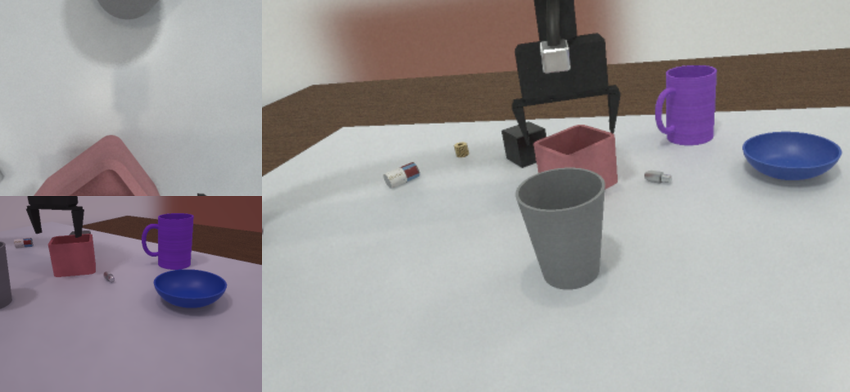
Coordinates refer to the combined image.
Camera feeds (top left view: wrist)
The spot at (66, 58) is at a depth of 18.5 cm.
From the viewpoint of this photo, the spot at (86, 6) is 18.6 cm away.
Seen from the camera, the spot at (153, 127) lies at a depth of 19.4 cm.
